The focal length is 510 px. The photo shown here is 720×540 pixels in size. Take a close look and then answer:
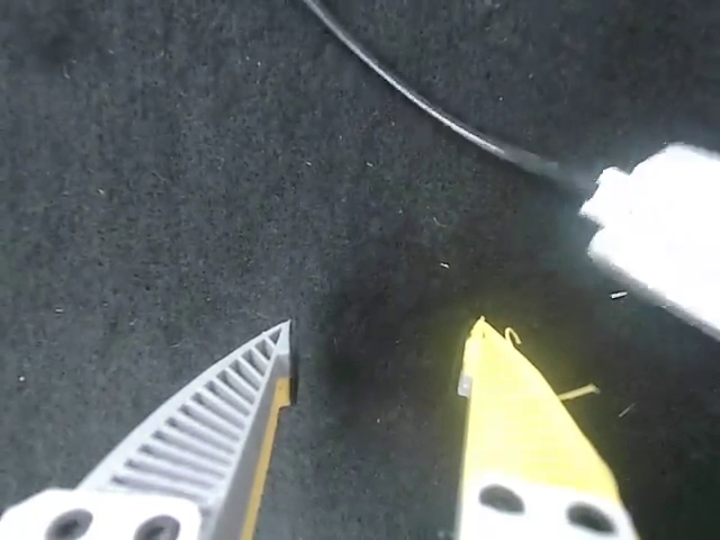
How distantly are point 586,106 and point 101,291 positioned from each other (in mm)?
135

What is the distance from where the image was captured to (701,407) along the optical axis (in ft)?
0.421

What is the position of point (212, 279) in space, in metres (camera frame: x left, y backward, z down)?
(0.036, -0.136, 0.005)

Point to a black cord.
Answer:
(428, 107)

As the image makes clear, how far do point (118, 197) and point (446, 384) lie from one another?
10.0cm

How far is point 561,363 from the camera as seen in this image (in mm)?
131

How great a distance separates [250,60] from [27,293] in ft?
0.286

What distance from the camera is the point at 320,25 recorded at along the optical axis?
0.133 meters

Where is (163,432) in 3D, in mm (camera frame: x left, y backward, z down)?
(32, -89, 30)

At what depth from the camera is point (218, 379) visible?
10.2 centimetres

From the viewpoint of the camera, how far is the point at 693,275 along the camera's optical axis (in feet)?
0.372

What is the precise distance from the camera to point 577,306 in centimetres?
13.0

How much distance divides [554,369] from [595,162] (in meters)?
0.053

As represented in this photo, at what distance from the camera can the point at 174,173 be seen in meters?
0.136

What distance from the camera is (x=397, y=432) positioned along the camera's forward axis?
134mm
